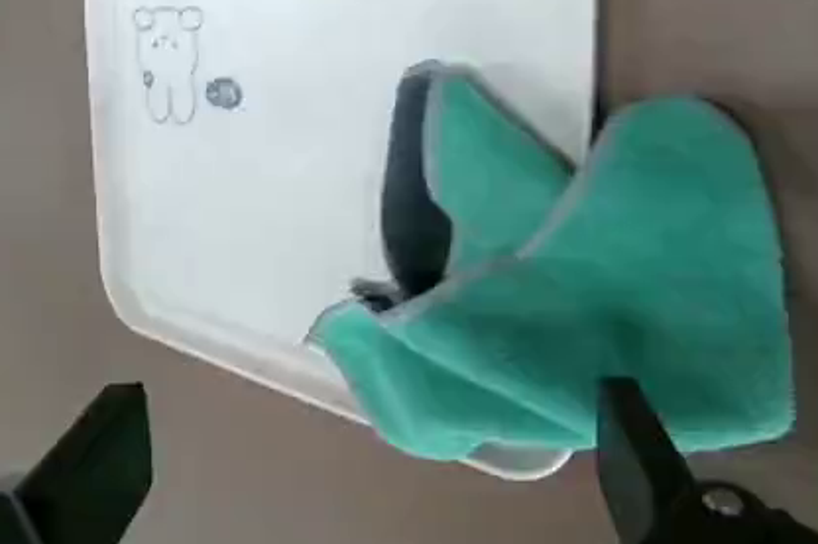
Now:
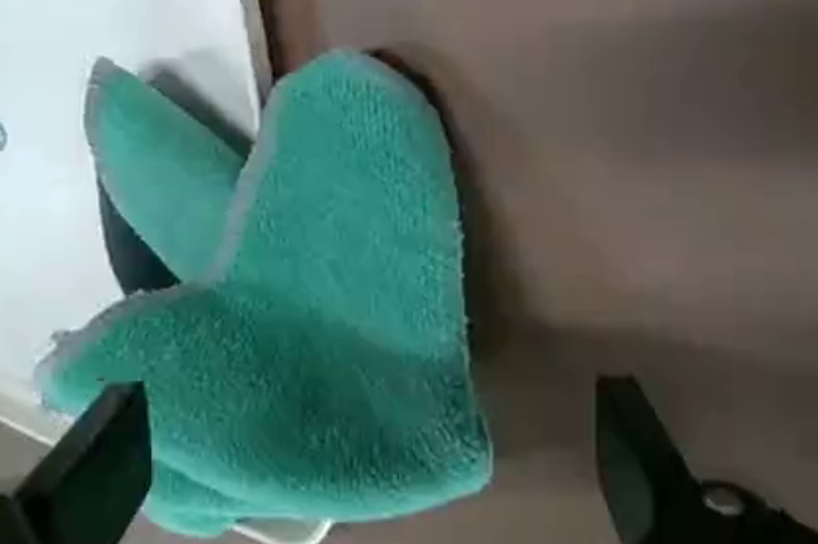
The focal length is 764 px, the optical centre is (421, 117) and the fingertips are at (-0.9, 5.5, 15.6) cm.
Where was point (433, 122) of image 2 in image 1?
[756, 164]
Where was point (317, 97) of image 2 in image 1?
[667, 130]
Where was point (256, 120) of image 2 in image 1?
[584, 135]
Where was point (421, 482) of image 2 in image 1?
[738, 426]
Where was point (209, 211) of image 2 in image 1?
[532, 202]
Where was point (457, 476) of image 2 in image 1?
[770, 424]
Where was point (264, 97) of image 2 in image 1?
[598, 119]
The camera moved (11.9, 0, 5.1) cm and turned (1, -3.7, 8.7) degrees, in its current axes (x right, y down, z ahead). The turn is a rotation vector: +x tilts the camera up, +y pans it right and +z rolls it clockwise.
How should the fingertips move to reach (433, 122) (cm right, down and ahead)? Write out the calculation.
Match in image 1: (756, 164)
Lens distortion: small
Without the rotation = (756, 164) rotated by (-1, 3.7, -8.7) degrees = (821, 122)
Shift in x = 821 - 433 = 388 px
Pixels from centre = 821 - 421 = 400 px
Depth = (focal length × move right - pixels from centre × move ahead) / shift = (764 × 11.9 - 400 × 5.1) / 388 = (9091.6 - 2040) / 388 = 7051.6 / 388 = 18.2 cm
Right of the camera = (x - centre x) × depth / focal length = (433 - 421) × 18.2 / 764 = 0.3 cm
Down from the camera = (y - centre y) × depth / focal length = (122 - 117) × 18.2 / 764 = 0.1 cm
Offset = (right, down, depth) - fingertips = (0.3, 0.1, 18.2) - (-0.9, 5.5, 15.6) = (1.2, -5.4, 2.6) cm
Between the fingers? no
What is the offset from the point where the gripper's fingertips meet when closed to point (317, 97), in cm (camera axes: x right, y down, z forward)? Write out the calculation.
Match in image 1: (667, 130)
Lens distortion: small
Without the rotation = (667, 130) rotated by (-1, 3.7, -8.7) degrees = (723, 102)
Shift in x = 723 - 317 = 406 px
Pixels from centre = 723 - 421 = 302 px
Depth = (focal length × move right - pixels from centre × move ahead) / shift = (764 × 11.9 - 302 × 5.1) / 406 = (9091.6 - 1540.2) / 406 = 7551.4 / 406 = 18.6 cm
Right of the camera = (x - centre x) × depth / focal length = (317 - 421) × 18.6 / 764 = -2.5 cm
Down from the camera = (y - centre y) × depth / focal length = (97 - 117) × 18.6 / 764 = -0.5 cm
Offset = (right, down, depth) - fingertips = (-2.5, -0.5, 18.6) - (-0.9, 5.5, 15.6) = (-1.6, -6.0, 3.0) cm
Between the fingers? no
